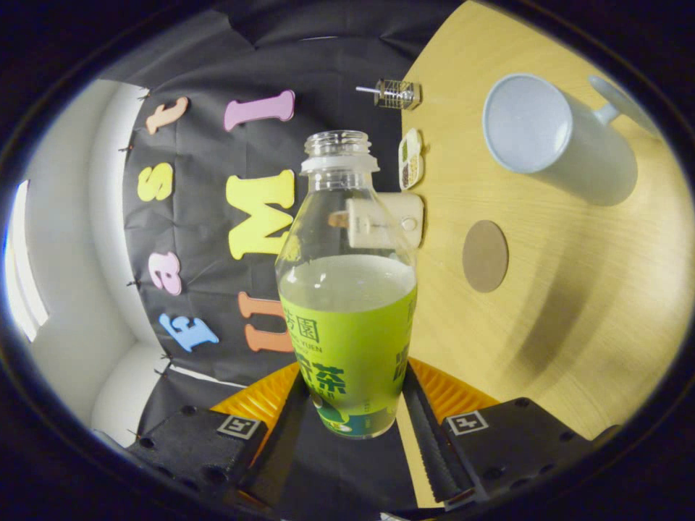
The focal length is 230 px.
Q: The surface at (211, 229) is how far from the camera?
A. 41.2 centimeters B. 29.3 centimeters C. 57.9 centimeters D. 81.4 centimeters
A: D
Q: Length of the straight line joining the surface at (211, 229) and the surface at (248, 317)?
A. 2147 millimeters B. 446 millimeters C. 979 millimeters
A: B
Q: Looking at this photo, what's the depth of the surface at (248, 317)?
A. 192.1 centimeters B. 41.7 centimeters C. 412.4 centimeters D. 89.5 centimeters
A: D
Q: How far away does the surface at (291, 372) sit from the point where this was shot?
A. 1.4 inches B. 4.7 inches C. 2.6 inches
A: B
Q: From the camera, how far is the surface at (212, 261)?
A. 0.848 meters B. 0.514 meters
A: A
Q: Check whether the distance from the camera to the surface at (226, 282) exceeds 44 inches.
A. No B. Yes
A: A
